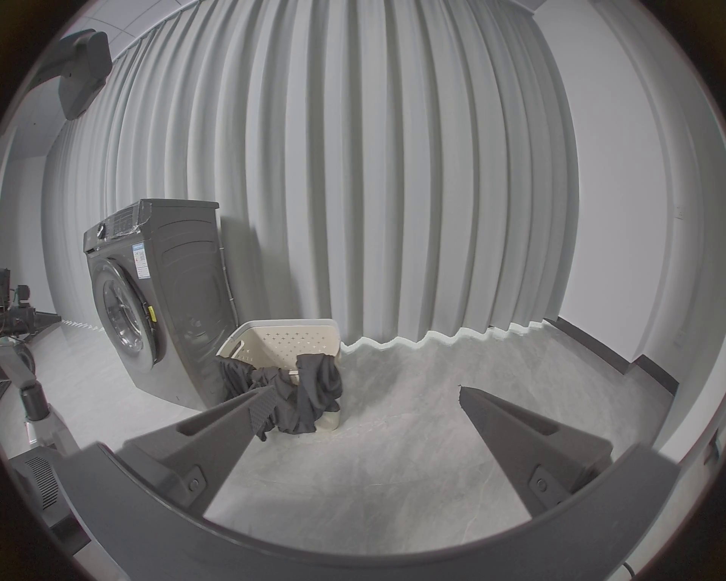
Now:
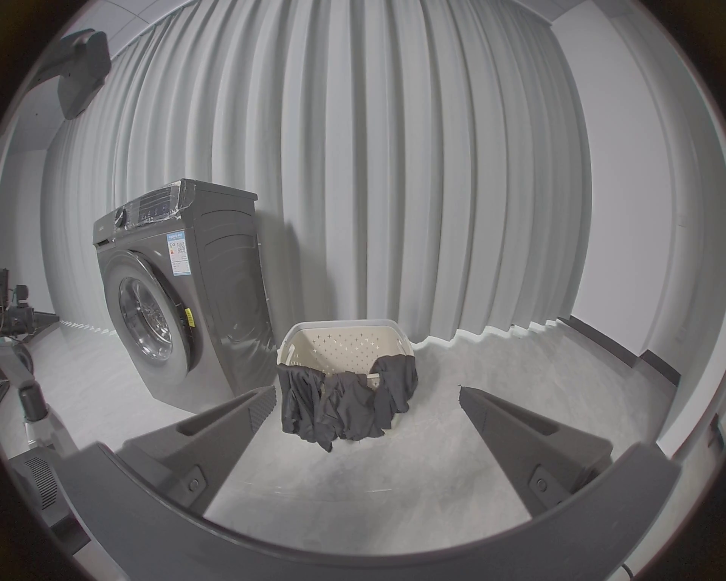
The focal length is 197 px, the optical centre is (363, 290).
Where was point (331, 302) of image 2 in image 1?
[295, 300]
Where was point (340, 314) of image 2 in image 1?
[304, 313]
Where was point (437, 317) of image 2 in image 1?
[403, 318]
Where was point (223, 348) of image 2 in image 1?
[184, 342]
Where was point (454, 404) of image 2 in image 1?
[406, 408]
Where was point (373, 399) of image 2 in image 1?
[296, 395]
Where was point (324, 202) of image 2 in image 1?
[285, 205]
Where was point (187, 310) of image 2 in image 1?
[150, 308]
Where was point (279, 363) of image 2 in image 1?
[217, 355]
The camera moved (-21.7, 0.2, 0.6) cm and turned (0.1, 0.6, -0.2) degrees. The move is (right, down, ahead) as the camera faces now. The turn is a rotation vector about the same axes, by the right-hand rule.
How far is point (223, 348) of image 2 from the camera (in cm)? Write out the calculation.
Same point in image 1: (184, 342)
Lens distortion: too large to triangulate
Estimated depth: about 50.3 cm
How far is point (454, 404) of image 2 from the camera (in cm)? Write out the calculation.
Same point in image 1: (406, 408)
Lens distortion: too large to triangulate
Estimated depth: about 70.5 cm
